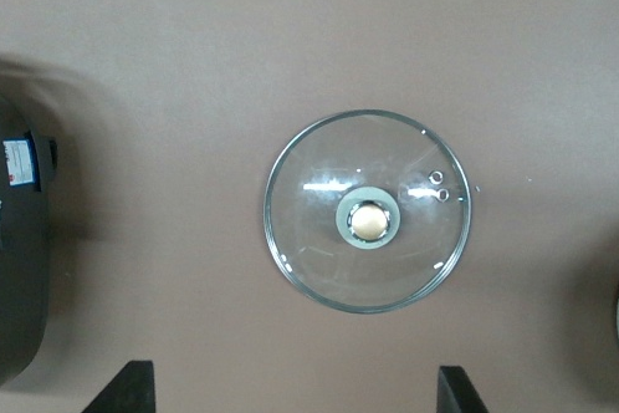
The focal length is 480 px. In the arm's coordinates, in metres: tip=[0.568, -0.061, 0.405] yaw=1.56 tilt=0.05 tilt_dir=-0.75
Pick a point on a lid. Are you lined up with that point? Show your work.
Lid: pixel (368, 204)
Going straight down, the gripper lands at: (330, 219)
Gap right in the picture ≈ 0.043 m
Gap up in the picture ≈ 0.023 m
Picture right, in the arm's axes = (cos(yaw), sin(yaw)) = (cos(1.56), sin(1.56)) = (0.011, 1.000)
Picture up, in the arm's axes = (-sin(yaw), cos(yaw)) = (-1.000, 0.011)
Move = gap right * picture right + gap up * picture up = 0.043 * (0.011, 1.000) + 0.023 * (-1.000, 0.011) = (-0.023, 0.043) m
New position = tip + move = (0.568, -0.061) + (-0.023, 0.043) = (0.545, -0.018) m
Length of the move = sqrt((-0.023)^2 + 0.043^2) = 0.049 m
Lined up (within 0.02 m)? 0.049 >= 0.02, so no
